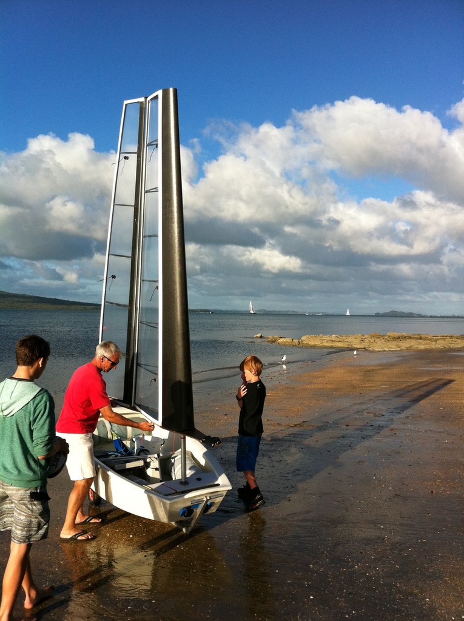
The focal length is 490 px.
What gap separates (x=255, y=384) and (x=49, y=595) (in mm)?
2814

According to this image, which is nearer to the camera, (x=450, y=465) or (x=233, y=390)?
(x=450, y=465)

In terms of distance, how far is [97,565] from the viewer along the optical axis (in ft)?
14.1

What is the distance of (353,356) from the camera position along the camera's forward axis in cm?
2998

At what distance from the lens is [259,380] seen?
5738mm

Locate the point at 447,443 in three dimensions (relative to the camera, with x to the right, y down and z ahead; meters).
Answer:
(3.64, 2.23, 8.27)

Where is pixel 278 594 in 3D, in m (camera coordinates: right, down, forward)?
(0.37, 2.23, 3.85)

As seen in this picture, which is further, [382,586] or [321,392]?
[321,392]

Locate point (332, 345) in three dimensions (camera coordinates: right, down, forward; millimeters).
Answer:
(8255, 2859, 40281)

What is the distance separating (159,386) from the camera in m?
4.82

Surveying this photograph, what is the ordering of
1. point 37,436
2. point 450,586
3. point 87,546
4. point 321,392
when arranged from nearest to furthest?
point 37,436 → point 450,586 → point 87,546 → point 321,392

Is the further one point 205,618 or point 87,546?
point 87,546

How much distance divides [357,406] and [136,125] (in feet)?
29.3

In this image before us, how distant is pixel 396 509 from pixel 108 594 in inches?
130

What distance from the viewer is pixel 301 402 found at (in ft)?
43.3

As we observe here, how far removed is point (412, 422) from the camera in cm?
1003

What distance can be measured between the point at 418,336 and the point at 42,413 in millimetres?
47372

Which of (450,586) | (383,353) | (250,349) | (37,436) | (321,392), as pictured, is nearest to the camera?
(37,436)

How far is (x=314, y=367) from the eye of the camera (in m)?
24.1

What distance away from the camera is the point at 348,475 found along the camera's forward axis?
6.79 metres

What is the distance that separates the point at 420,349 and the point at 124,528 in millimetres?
32267

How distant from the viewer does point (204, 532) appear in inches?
198

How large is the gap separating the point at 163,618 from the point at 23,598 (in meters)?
1.17
